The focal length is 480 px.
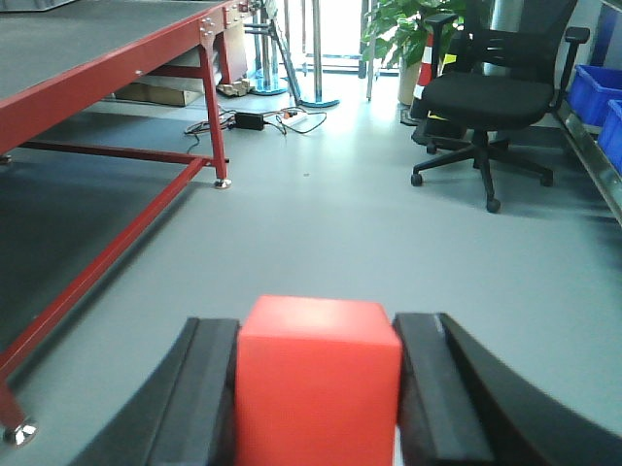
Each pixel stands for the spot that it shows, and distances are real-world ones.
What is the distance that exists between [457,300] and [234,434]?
1593 mm

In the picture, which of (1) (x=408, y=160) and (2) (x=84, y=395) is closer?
(2) (x=84, y=395)

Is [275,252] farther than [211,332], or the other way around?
[275,252]

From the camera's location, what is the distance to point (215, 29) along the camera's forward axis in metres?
1.966

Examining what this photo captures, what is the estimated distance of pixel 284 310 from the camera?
0.100m

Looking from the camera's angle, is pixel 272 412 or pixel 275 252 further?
pixel 275 252

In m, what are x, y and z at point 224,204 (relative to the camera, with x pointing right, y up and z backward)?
(-0.395, 0.050, -2.131)

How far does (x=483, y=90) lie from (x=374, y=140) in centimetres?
76.3

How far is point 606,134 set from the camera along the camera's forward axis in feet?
5.764

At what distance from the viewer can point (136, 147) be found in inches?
104.25

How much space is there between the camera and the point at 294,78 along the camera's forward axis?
3.002 m

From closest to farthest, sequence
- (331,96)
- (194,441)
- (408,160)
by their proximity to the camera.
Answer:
(194,441) → (408,160) → (331,96)

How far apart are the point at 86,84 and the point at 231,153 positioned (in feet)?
4.316

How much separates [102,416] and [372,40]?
2.500m

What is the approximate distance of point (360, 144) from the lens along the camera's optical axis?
2657mm

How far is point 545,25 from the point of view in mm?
2058

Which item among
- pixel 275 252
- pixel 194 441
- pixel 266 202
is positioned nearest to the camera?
pixel 194 441

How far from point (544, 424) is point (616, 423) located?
1.436 metres

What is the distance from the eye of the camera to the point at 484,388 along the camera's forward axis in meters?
0.079

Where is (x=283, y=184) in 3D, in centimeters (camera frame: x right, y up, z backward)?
(-14.0, 14.7, -227.6)

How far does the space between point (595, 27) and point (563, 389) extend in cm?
170.5

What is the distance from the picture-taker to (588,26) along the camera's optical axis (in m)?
2.194

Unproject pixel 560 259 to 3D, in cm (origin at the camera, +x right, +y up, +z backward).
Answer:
(90.3, -16.2, -176.4)
